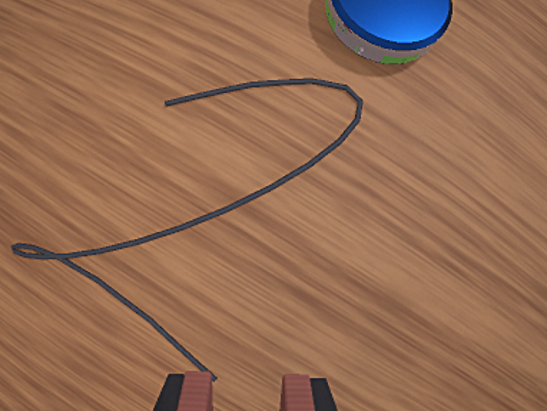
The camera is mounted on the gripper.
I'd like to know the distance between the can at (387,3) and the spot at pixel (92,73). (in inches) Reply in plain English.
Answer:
My estimate is 8.3 in.
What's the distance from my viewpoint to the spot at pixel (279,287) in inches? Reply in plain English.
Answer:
11.2 in.
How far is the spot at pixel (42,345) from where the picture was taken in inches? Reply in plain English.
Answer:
Somewhere near 11.3 in.
